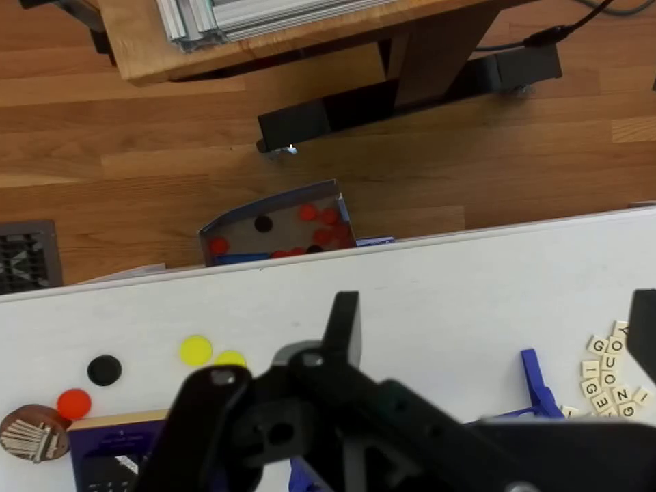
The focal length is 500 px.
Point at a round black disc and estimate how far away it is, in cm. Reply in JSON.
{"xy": [103, 370], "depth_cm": 52.6}
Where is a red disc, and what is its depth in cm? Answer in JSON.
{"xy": [73, 402], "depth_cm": 52.8}
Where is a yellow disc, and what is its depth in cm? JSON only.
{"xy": [195, 352], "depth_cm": 53.2}
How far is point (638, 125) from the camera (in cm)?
117.9
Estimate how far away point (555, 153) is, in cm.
116.9
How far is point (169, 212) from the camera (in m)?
1.154
